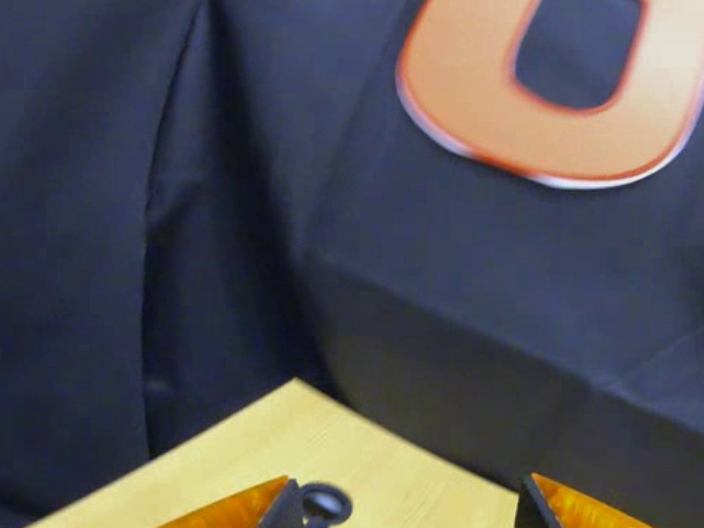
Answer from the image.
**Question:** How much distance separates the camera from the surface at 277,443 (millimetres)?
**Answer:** 446 mm

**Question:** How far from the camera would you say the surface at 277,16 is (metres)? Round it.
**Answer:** 0.38 m

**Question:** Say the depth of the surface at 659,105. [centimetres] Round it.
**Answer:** 25 cm

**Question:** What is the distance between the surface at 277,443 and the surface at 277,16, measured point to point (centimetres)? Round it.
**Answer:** 50 cm

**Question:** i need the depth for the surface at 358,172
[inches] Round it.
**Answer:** 15 in

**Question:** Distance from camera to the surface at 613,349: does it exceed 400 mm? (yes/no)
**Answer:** no

